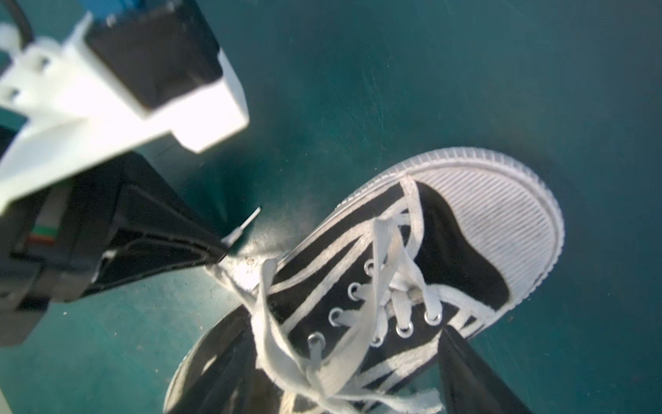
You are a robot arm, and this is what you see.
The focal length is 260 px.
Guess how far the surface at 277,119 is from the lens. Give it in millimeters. 186 millimeters
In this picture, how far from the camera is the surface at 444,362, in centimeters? 9.3 centimeters
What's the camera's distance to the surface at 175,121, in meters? 0.094 meters
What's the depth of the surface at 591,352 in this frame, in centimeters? 15.8 centimeters
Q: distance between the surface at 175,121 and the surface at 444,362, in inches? 4.9 inches
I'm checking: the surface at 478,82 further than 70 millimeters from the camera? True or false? true
